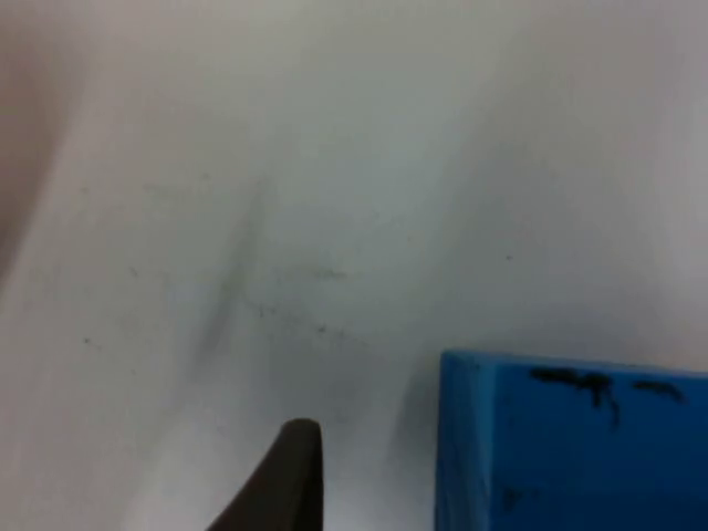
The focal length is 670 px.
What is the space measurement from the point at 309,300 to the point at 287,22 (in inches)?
2.73

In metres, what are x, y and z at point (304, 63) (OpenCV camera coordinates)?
(-0.012, -0.055, 0.167)

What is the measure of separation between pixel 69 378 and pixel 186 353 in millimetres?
27

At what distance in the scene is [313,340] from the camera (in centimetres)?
16.0

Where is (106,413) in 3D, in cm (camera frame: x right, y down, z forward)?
(-5.7, 3.0, 15.6)

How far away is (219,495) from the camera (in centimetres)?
15.5

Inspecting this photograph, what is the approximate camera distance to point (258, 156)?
0.164 meters

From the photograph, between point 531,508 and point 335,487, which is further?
point 335,487

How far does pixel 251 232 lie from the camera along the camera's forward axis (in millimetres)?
162

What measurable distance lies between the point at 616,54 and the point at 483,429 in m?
0.112

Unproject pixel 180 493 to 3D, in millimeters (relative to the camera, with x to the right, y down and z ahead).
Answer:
(-39, 48, 155)

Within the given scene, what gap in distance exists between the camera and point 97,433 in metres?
0.156

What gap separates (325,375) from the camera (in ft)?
0.522

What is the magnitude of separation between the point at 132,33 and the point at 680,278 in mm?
146

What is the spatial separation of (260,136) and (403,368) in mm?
66

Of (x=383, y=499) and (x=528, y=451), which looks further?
(x=383, y=499)

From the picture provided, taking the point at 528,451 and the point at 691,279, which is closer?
the point at 528,451

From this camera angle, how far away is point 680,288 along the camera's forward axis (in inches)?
6.48

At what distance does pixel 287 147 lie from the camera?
165mm

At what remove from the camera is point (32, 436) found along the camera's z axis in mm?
155

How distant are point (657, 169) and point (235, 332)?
0.362 feet
